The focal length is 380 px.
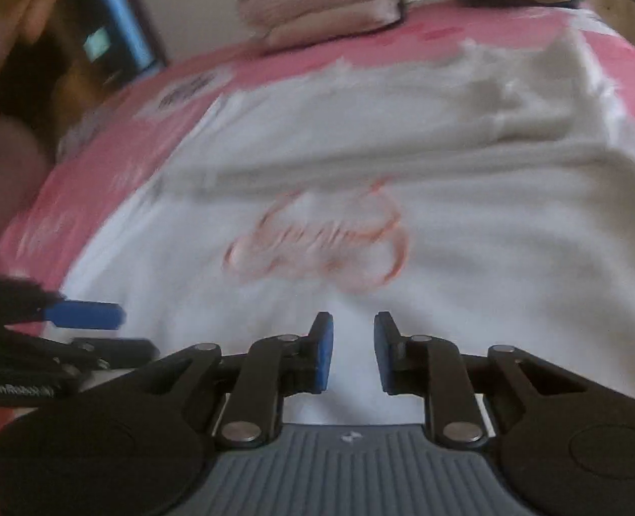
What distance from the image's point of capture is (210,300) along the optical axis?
267 mm

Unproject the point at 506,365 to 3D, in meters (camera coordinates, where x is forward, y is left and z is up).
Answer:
(0.077, -0.043, -0.025)

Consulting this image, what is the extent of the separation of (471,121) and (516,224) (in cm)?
9.8

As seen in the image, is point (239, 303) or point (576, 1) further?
point (576, 1)

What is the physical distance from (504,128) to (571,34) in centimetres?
18.7

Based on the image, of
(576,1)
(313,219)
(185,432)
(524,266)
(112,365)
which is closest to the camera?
(185,432)

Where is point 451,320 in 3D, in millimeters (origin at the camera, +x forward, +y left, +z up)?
(188, -70, -34)

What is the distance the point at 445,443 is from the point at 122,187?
0.508 m

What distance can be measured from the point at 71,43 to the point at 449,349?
293.2cm

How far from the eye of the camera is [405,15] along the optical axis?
0.602 metres

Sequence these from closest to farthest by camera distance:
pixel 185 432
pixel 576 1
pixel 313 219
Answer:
1. pixel 185 432
2. pixel 313 219
3. pixel 576 1

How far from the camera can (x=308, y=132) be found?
360 mm

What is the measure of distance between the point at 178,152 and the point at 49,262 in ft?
0.746

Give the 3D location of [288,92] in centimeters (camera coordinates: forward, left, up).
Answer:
(46.1, 4.2, 21.6)

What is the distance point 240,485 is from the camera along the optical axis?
47mm

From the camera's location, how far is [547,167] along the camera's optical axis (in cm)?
22.6

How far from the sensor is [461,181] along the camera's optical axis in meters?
0.251

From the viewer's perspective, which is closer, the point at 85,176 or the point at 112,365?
the point at 112,365

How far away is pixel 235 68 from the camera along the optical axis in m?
0.686

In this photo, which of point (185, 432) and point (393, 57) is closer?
point (185, 432)

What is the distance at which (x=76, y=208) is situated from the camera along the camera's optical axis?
1.572 ft

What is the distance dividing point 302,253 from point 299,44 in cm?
55.4

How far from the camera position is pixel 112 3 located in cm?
179.2
